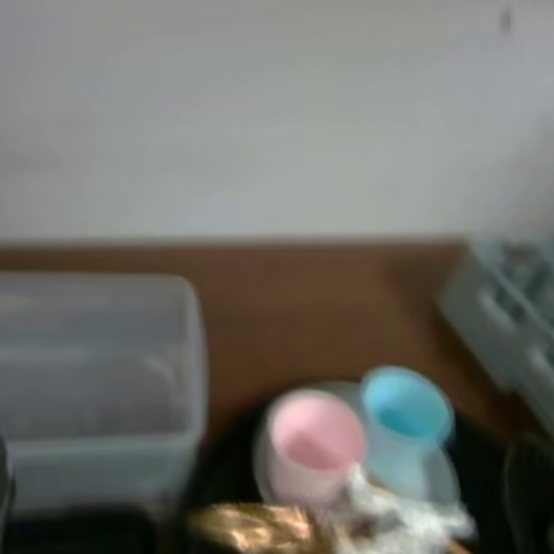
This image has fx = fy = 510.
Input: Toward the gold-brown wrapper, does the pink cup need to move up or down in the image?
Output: down
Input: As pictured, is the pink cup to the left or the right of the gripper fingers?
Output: right
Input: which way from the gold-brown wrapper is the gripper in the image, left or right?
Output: left
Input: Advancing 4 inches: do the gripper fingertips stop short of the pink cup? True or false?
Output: True.
